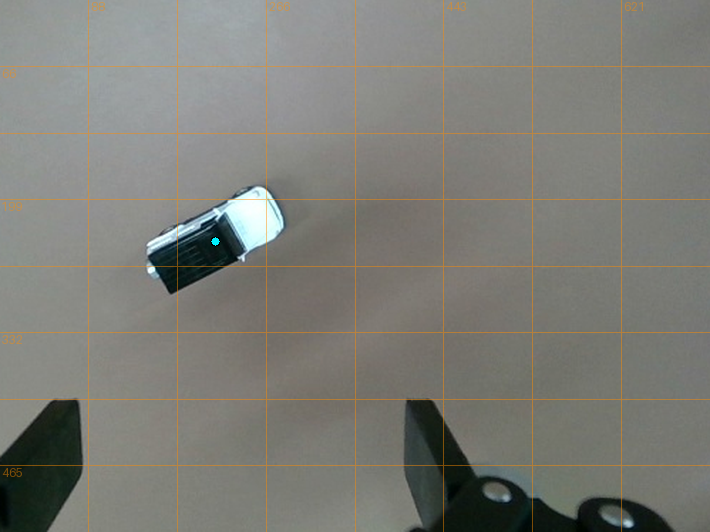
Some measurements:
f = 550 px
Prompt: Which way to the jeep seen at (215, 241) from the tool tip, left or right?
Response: left

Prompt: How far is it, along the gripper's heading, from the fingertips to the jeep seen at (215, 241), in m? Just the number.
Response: 0.329

